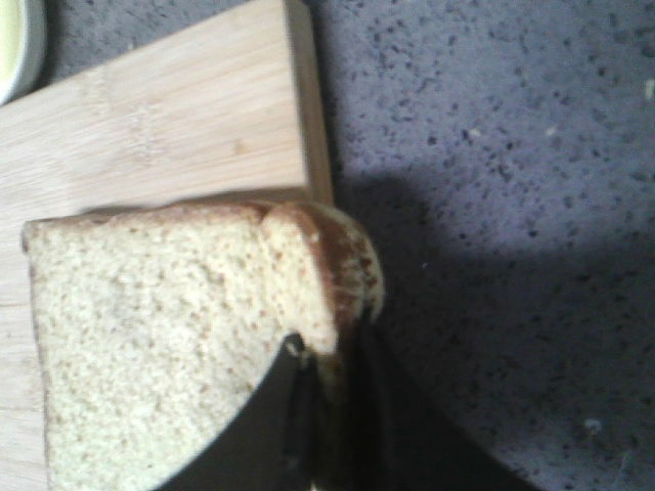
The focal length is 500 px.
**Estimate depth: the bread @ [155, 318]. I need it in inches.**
~6 in.

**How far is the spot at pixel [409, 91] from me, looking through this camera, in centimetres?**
~15 cm.

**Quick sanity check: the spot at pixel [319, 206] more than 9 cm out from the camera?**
Yes.

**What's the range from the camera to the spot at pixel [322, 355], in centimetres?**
~10 cm.

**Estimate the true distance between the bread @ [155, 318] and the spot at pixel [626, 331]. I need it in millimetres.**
~121 mm.

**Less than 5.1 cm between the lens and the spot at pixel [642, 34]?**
No.

